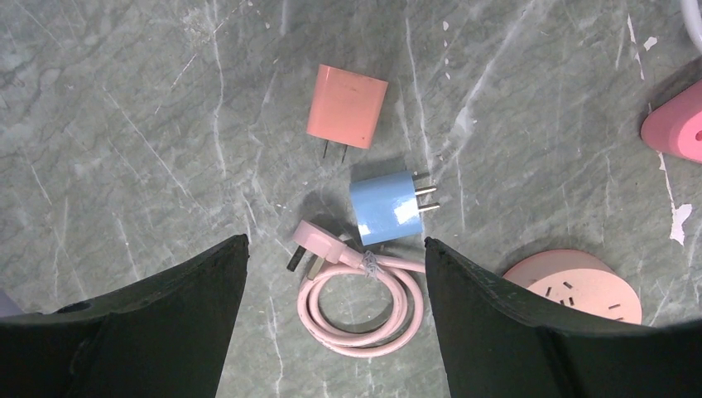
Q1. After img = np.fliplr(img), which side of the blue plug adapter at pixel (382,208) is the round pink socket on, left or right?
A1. left

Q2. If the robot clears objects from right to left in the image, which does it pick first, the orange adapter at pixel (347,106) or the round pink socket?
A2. the round pink socket

